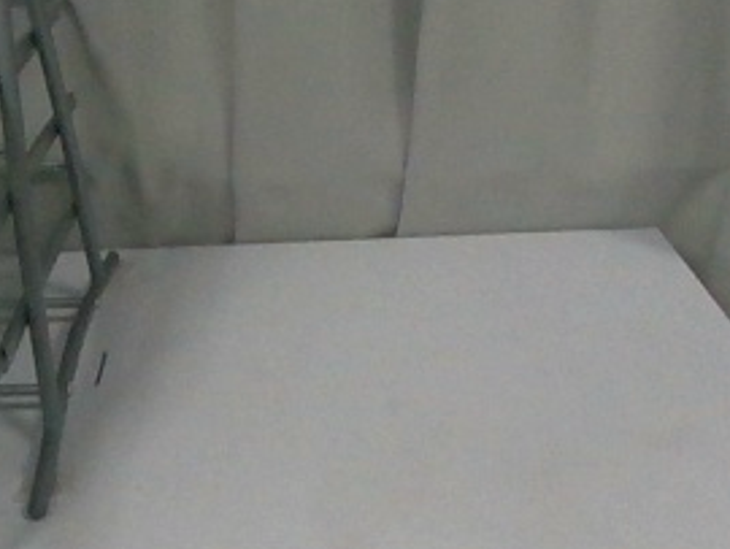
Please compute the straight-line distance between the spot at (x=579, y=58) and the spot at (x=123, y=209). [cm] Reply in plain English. Between the spot at (x=579, y=58) and the spot at (x=123, y=209), the distance is 32.9 cm.
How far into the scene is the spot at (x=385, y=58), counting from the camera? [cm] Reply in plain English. Along the camera's viewing axis, the spot at (x=385, y=58) is 71.3 cm out.
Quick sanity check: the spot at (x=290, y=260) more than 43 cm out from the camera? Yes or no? Yes.
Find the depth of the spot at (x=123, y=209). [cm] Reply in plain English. From the lens, the spot at (x=123, y=209) is about 75.9 cm away.
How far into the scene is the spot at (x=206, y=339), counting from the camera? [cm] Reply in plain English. The distance from the camera to the spot at (x=206, y=339) is 65.8 cm.
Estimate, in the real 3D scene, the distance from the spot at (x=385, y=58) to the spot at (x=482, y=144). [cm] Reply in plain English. Measured in 3D, the distance from the spot at (x=385, y=58) to the spot at (x=482, y=144) is 9.3 cm.
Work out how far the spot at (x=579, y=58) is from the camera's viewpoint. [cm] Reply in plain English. Looking through the camera, the spot at (x=579, y=58) is about 73.6 cm away.
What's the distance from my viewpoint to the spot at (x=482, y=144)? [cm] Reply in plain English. The spot at (x=482, y=144) appears at a camera distance of 75.2 cm.
